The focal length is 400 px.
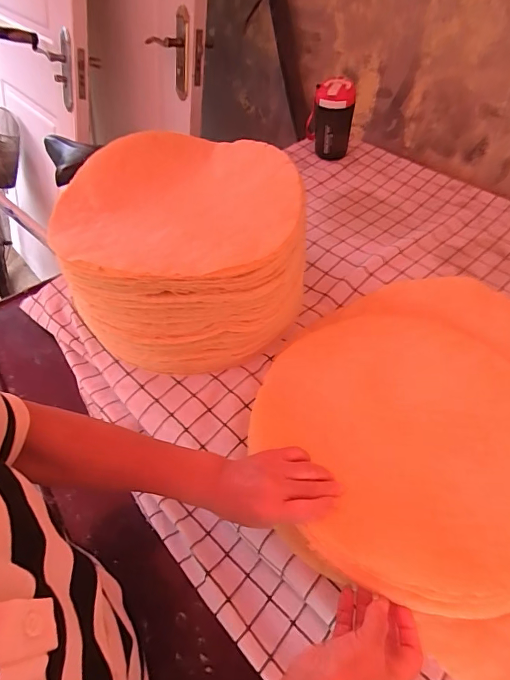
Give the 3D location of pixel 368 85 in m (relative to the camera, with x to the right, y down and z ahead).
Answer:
(0.288, -0.647, 1.020)

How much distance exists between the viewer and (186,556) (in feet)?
1.56

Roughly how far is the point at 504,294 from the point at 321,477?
18.26 inches

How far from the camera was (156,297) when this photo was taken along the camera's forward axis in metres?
0.49

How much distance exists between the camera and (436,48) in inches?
33.63

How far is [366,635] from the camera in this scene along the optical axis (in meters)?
0.32

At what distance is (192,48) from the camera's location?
3.352 feet

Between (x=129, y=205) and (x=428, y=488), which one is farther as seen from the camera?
(x=129, y=205)

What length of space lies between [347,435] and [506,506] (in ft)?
0.59

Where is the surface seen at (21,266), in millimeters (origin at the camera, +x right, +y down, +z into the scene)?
(-1125, -354, 1930)

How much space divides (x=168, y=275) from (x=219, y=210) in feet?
0.52

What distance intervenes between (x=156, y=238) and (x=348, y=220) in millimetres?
424

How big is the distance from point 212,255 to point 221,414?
21.4cm

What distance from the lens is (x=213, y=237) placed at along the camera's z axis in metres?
0.53

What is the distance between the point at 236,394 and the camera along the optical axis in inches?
22.51

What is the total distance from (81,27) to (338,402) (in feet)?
3.92

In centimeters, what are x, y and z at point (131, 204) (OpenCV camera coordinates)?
(-18.2, -20.1, 59.3)

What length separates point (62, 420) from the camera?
39.3 cm

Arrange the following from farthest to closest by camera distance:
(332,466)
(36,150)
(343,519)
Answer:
1. (36,150)
2. (332,466)
3. (343,519)

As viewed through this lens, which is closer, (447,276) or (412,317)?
(412,317)

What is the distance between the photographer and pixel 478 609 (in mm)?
363

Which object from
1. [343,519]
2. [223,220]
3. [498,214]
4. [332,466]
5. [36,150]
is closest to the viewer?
[343,519]

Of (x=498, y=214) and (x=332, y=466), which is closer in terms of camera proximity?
(x=332, y=466)
